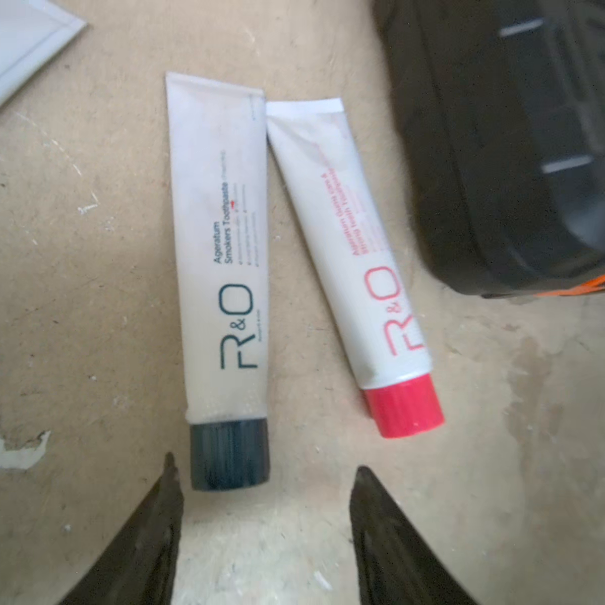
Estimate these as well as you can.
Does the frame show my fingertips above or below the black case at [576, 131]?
below
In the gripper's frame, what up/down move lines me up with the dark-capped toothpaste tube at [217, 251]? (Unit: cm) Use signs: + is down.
-4.5
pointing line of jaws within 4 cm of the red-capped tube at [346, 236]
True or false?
false
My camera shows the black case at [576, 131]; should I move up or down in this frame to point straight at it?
up
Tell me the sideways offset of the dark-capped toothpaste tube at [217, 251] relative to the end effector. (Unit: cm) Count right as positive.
-2.1
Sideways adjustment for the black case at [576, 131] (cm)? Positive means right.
+11.2
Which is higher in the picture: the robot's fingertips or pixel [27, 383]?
pixel [27, 383]
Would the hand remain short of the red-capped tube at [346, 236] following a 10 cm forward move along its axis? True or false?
false
